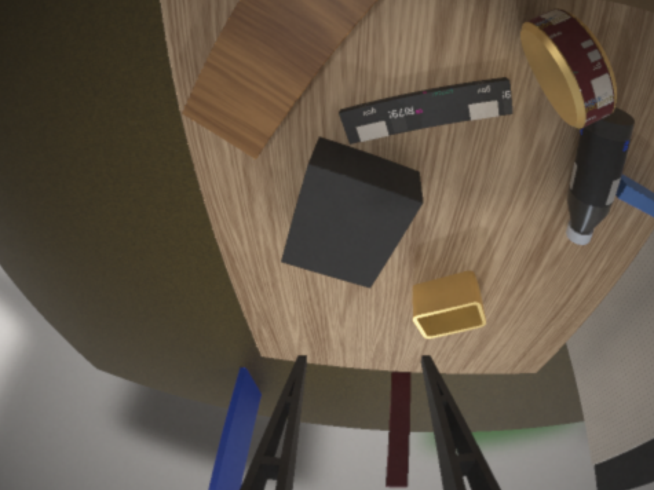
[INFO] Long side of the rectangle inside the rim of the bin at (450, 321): 2.9in
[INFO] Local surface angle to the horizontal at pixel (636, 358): 90°
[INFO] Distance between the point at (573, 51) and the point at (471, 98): 4.0in
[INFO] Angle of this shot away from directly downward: 45°
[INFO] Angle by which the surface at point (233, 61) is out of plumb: 90°
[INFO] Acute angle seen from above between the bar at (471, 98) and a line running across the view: 21°
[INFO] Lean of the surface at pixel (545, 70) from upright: 0°
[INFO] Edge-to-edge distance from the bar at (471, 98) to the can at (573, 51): 0.9in
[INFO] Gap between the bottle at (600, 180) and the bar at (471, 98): 2.6in
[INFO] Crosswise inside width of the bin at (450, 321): 1.9in
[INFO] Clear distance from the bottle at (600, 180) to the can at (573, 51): 0.4in
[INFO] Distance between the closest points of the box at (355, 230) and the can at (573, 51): 5.3in
